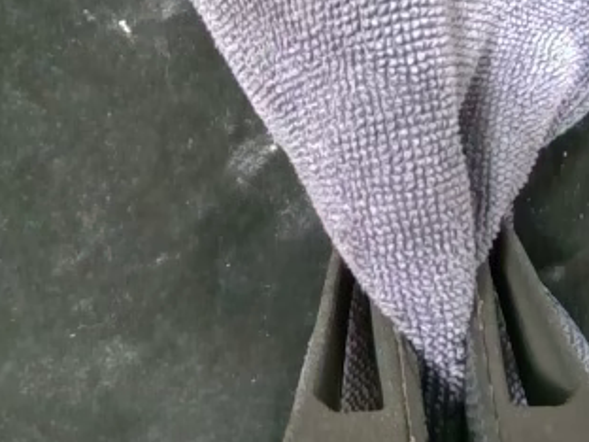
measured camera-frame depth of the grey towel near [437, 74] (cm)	7.4
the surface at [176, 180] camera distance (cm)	12.5
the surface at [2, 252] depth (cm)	12.9
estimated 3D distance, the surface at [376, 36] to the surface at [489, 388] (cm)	4.4
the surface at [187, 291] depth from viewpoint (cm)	12.7
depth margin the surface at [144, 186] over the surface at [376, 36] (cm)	5.3
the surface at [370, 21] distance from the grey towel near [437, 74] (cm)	1.0
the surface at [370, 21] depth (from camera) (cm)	7.3
